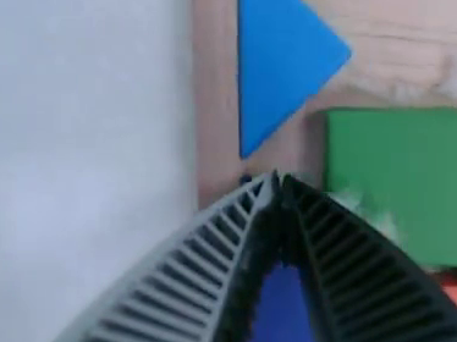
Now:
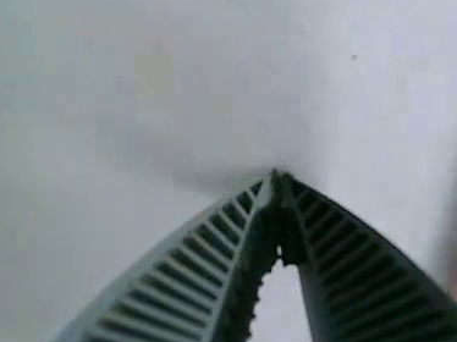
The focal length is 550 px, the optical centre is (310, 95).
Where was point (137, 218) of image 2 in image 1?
out of view
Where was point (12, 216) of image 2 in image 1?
out of view
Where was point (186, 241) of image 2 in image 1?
on the gripper
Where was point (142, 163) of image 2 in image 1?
out of view
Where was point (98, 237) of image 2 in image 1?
out of view
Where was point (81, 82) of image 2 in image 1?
out of view
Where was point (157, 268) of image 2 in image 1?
on the gripper
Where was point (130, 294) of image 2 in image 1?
on the gripper
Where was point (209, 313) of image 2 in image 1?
on the gripper
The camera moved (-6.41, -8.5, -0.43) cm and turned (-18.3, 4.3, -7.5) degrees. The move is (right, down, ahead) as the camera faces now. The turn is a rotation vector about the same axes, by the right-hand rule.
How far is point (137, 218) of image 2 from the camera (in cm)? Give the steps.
Match in image 1: out of view, so can't triangulate
Depth by eye ≈ 11.4 cm
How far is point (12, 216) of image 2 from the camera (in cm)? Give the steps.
Match in image 1: out of view, so can't triangulate
Depth by eye ≈ 11.4 cm
